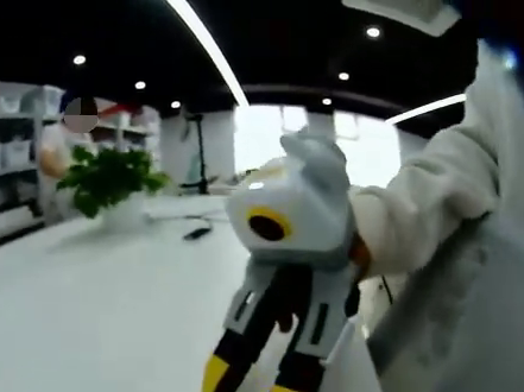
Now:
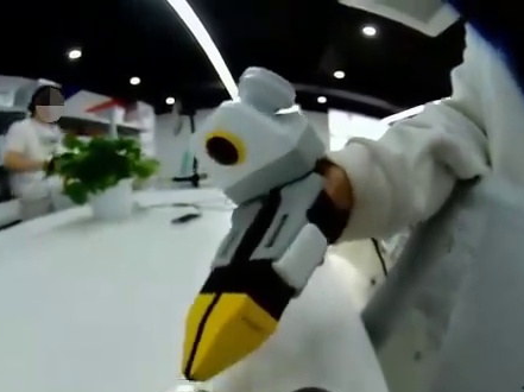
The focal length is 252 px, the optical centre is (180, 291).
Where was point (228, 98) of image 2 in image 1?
[234, 102]
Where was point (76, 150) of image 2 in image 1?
[85, 162]
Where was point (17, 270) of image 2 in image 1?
[32, 289]
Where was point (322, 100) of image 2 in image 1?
[327, 102]
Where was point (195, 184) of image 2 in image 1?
[203, 190]
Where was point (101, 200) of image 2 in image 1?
[112, 213]
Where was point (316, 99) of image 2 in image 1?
[321, 100]
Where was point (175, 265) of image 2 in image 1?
[189, 288]
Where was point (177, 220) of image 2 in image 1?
[189, 235]
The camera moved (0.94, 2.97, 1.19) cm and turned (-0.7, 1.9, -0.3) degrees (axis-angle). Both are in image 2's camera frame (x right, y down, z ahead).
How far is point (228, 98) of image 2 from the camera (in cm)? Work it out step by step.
Match in image 1: (234, 102)
Lens distortion: too large to triangulate
Estimated depth ≈ 404.1 cm
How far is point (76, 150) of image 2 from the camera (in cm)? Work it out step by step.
Match in image 1: (85, 162)
Lens distortion: too large to triangulate
Estimated depth ≈ 65.0 cm
